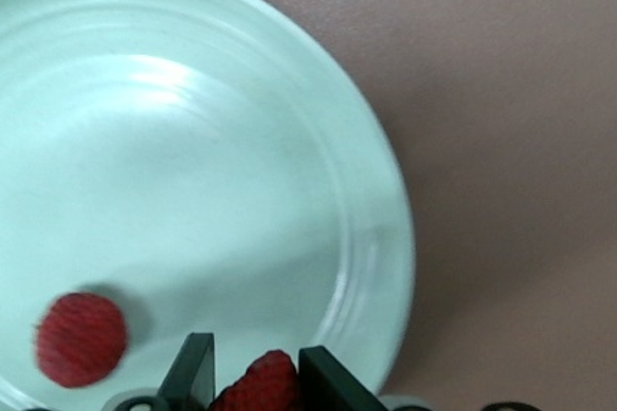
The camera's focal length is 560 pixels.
<question>How wide do my fingers need to spread to hold the red strawberry at x=81, y=342? (in cm) Digits only.</question>
<answer>2.9</answer>
<question>Using depth, how far is the pale mint-green plate at x=112, y=124 from the red strawberry at x=81, y=342? (in cm) Digits only.</question>
<answer>7.4</answer>
